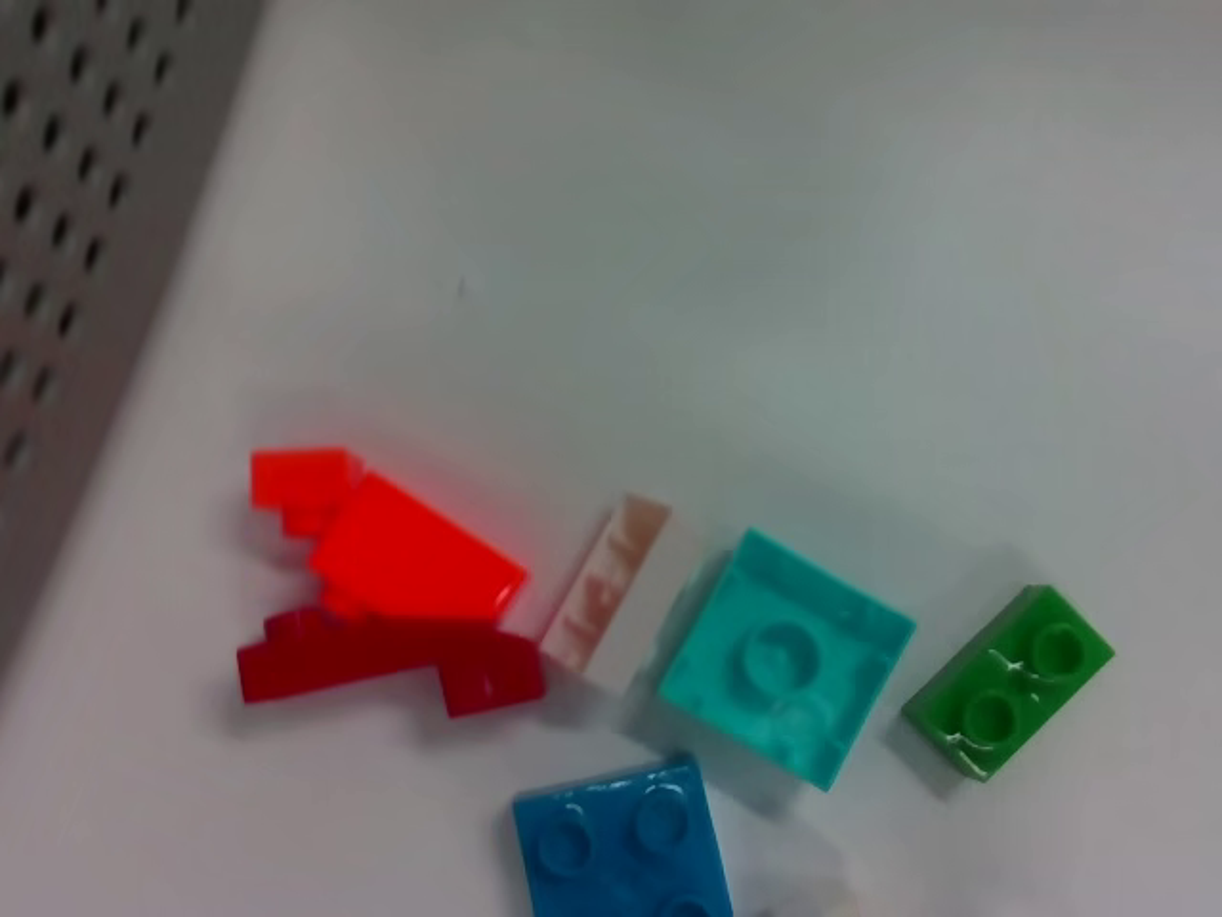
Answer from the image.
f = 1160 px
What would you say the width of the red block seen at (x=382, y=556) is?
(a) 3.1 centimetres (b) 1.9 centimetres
(b) 1.9 centimetres
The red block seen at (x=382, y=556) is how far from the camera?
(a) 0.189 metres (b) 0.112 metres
(a) 0.189 metres
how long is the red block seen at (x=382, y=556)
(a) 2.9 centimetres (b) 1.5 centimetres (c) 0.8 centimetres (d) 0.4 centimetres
(a) 2.9 centimetres
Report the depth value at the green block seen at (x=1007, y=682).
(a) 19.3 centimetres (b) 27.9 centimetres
(a) 19.3 centimetres
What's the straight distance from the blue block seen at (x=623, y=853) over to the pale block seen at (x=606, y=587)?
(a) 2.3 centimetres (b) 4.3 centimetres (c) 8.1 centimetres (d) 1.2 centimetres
(b) 4.3 centimetres
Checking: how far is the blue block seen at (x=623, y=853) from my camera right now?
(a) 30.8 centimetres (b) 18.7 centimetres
(b) 18.7 centimetres
